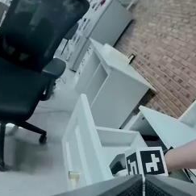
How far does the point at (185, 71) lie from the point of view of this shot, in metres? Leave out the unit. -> 0.949
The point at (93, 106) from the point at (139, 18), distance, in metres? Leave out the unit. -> 1.927
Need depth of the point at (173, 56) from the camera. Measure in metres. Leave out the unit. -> 1.136
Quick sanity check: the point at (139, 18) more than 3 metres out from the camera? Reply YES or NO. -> NO
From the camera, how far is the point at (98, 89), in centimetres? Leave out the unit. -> 137.9
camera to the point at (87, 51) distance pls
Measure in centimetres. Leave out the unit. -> 192.4
